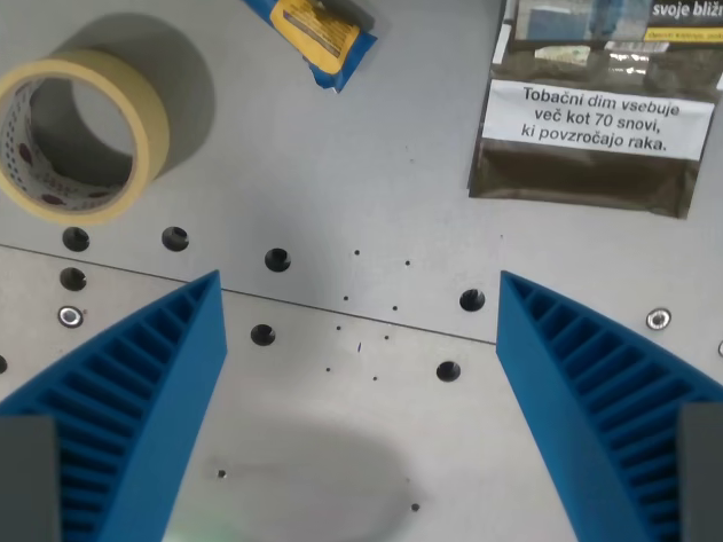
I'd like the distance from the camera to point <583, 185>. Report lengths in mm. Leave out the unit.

451

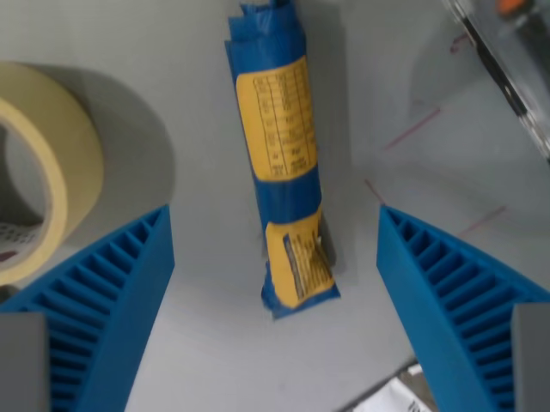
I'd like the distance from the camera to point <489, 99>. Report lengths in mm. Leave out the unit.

252

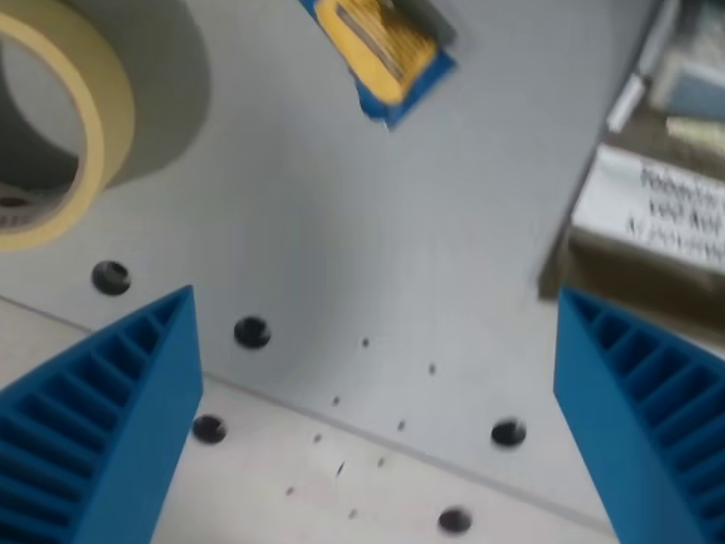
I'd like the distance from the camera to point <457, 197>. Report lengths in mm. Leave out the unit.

408

